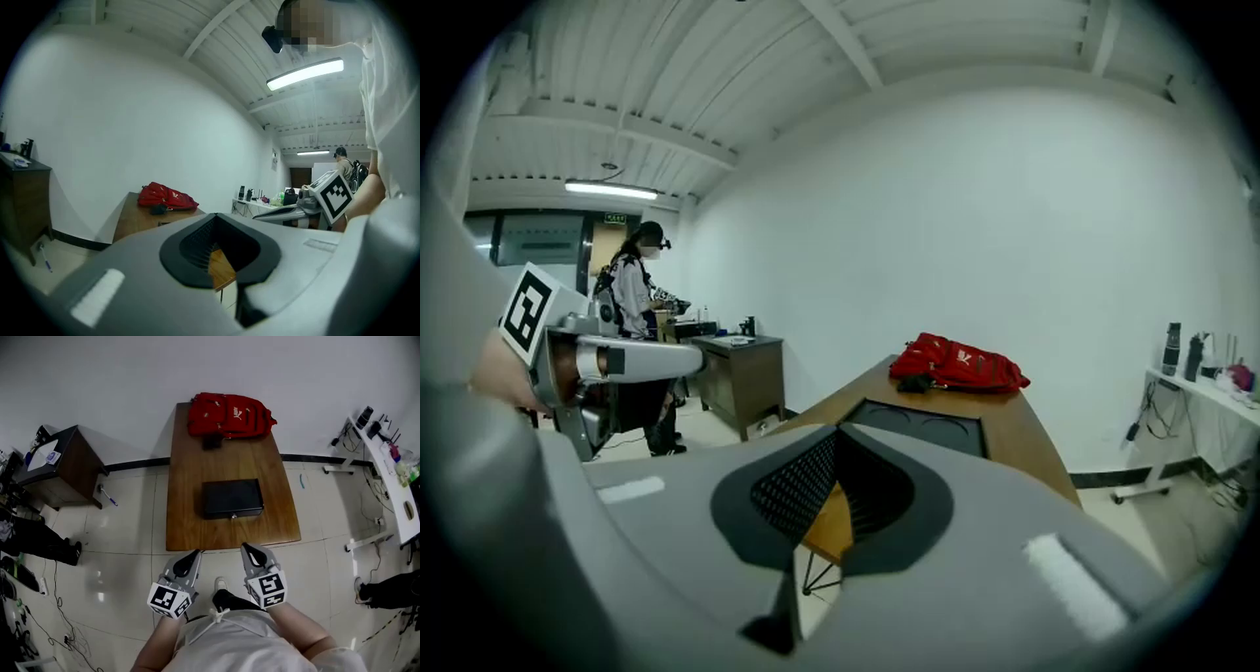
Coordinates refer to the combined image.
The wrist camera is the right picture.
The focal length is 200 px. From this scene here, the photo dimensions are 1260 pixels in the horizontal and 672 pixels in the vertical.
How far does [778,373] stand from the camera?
5.199 feet

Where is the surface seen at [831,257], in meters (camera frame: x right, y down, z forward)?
(-0.064, -0.499, 1.264)

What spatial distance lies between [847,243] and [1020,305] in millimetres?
1019

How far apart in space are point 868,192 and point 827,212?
311 mm

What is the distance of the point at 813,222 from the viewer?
131.1cm

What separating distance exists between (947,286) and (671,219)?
4216 mm

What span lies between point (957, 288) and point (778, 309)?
1287 mm

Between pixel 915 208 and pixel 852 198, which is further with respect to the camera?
pixel 852 198

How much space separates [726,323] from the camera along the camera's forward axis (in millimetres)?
2061

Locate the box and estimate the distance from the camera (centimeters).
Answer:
(925, 424), 32.0 centimeters

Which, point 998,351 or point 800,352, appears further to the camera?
point 800,352

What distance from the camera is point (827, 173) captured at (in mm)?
1199

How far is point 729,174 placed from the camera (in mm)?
1895

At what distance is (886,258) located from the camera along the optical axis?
107.3cm

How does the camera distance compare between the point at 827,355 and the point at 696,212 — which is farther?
the point at 696,212

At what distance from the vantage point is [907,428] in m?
0.312

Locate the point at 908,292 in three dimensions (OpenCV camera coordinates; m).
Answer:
(0.367, -0.223, 1.031)

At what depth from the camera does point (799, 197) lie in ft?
4.445

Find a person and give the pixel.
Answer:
[640,295]
